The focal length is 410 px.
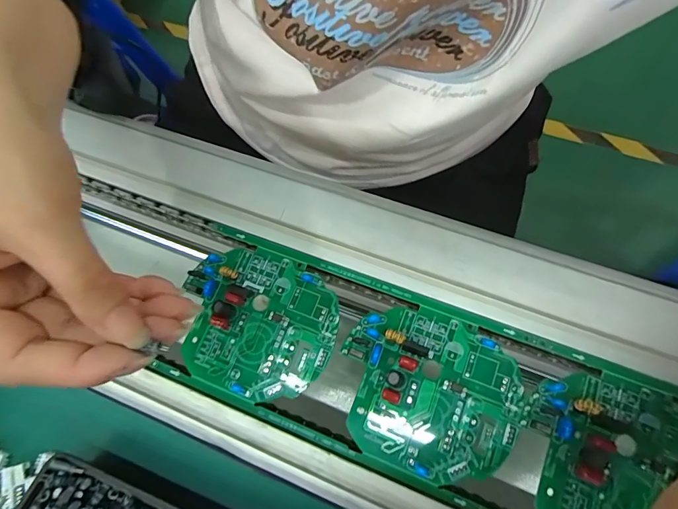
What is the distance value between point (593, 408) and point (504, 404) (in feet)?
0.135

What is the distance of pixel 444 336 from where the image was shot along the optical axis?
0.751ft

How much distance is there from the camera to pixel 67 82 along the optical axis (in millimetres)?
223

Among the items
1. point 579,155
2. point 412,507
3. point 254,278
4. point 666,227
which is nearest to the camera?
point 412,507

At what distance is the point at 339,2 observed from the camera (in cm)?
21.0

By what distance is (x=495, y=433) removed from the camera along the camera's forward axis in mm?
211

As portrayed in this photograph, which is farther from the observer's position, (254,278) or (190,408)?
(254,278)

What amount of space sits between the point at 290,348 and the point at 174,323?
0.079 m

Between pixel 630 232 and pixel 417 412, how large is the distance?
1.019 m

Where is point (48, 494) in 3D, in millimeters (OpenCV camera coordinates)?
(-134, 110, 188)

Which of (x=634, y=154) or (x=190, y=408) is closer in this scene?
(x=190, y=408)

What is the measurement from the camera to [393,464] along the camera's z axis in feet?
0.694

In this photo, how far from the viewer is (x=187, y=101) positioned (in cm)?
50.3

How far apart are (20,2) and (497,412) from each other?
1.058 ft

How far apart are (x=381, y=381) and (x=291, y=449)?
0.059 metres

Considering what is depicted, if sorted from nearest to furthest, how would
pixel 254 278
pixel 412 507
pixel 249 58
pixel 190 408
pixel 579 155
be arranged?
pixel 412 507, pixel 190 408, pixel 254 278, pixel 249 58, pixel 579 155

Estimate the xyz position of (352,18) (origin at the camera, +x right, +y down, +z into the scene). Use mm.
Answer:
(7, -120, 207)

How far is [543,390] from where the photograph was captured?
21.3cm

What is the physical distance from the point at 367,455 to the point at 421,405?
38mm

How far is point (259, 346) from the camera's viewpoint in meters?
0.237

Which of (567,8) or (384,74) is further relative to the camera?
(384,74)

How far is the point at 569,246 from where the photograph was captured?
1037 mm

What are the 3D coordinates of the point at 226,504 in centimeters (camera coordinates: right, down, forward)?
(-5.7, 12.6, 20.7)
